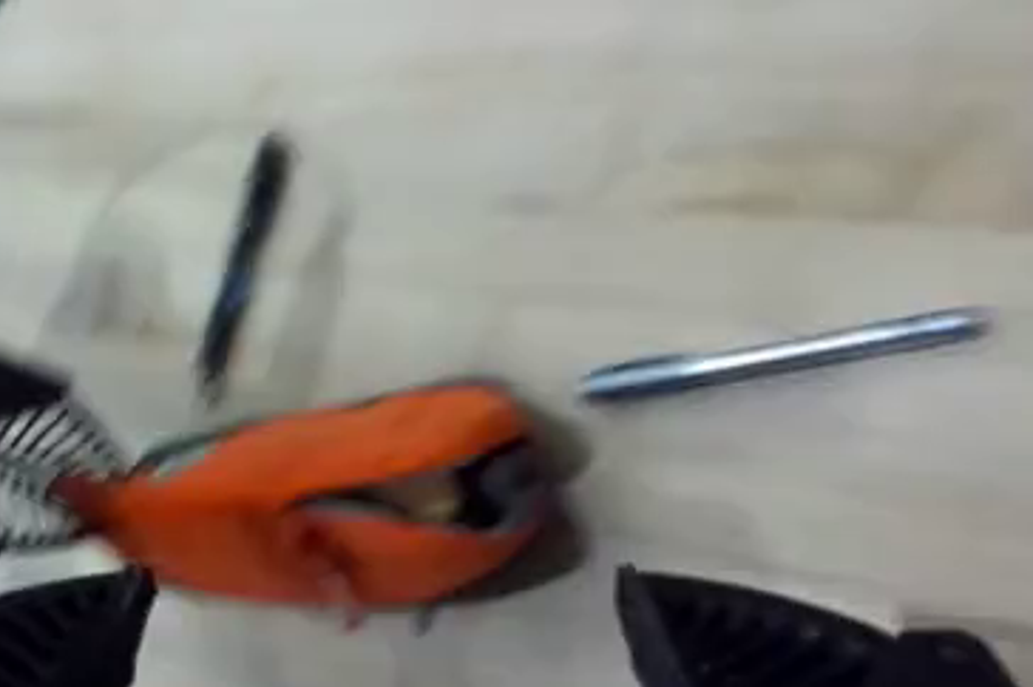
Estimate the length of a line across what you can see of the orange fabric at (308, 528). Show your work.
Actual size ≈ 7.8 cm
Edges: (286, 419), (323, 602)
Apparent size = √((323 − 286)² + (602 − 419)²) = 187 px
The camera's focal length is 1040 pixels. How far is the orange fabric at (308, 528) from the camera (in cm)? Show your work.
Distance = focal length × actual size ÷ apparent size = 1040 × 7.8 ÷ 187 = 43.4 cm
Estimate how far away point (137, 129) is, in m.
0.593
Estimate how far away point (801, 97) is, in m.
0.399
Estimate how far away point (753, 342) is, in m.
0.397
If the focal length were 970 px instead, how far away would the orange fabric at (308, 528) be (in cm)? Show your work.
Distance = focal length × actual size ÷ apparent size = 970 × 7.8 ÷ 187 = 40.5 cm
